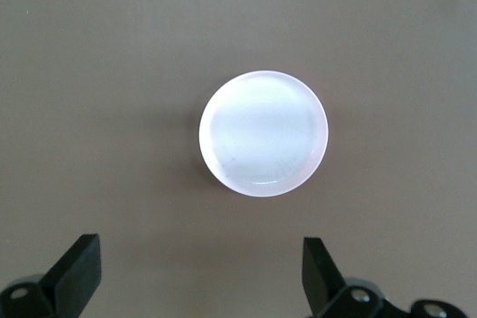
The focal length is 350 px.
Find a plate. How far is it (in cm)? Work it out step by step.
Position in the image: (263, 126)
Edge pixels: (199, 133), (327, 133)
Size in the image = 327 − 199 = 128 px
Real size ≈ 18.4 cm
Distance = focal length × real size ÷ size in the image = 350 × 18.4 ÷ 128 = 50.3 cm
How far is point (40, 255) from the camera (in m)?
0.54
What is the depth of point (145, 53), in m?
0.49
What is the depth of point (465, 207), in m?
0.54
